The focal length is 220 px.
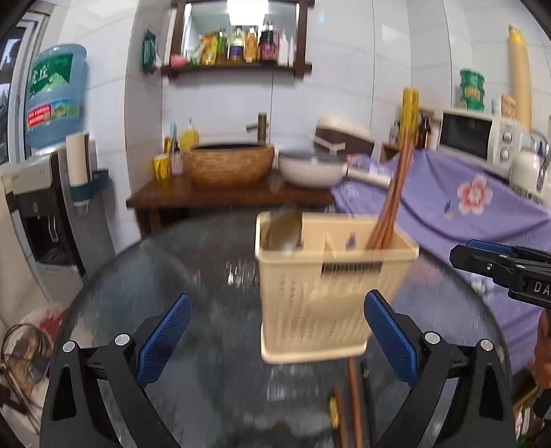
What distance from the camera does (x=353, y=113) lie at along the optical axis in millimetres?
1108

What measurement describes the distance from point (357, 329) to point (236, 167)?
667mm

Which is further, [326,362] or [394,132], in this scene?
[394,132]

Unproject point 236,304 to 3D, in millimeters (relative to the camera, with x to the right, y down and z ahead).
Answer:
(-59, 119, 310)

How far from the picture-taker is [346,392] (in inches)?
7.21

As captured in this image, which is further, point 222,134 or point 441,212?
point 222,134

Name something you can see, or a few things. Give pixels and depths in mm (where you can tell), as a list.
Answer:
- white pan [311, 169]: 770 mm
- water dispenser [48, 204]
- round glass table [206, 276]
- woven basin [230, 164]: 740 mm
- metal spoon [284, 233]: 192 mm
- wooden counter [228, 198]: 754 mm

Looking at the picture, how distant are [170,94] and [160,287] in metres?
1.07

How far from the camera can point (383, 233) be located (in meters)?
0.21

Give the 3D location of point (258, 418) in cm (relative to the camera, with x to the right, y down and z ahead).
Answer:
(-1.8, 19.4, 15.8)

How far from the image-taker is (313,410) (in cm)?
16.7

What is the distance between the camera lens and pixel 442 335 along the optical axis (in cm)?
23.6

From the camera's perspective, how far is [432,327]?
0.25m

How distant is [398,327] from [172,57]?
1.25 metres

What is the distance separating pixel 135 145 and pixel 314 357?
95.2cm

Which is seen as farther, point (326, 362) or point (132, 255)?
point (132, 255)

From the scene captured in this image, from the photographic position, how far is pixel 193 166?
76.1 cm

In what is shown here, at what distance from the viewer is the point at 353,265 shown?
162 mm
